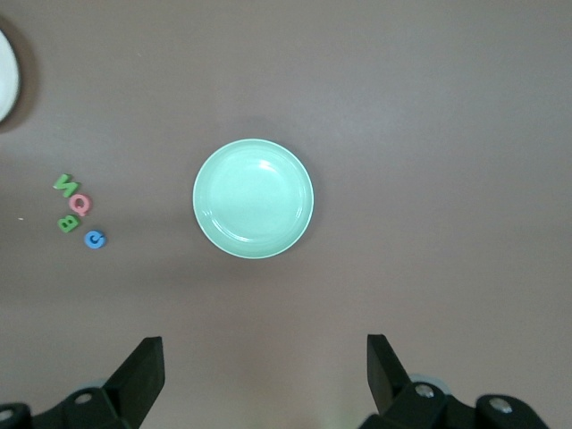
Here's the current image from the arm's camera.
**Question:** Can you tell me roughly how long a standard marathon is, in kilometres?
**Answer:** About 42.2 km

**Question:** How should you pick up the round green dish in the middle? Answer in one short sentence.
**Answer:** Grip it gently by the rim and keep it level as you lift.

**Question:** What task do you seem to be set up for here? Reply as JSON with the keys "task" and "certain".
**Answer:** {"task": "tabletop pick-and-place, probably with the small letters and a plate", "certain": false}

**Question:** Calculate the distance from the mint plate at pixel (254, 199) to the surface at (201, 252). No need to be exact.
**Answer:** It comes to 13 cm.

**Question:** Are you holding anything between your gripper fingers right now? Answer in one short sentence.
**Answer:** No, there is nothing between the fingers.

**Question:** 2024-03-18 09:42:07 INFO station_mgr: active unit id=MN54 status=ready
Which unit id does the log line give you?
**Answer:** MN54

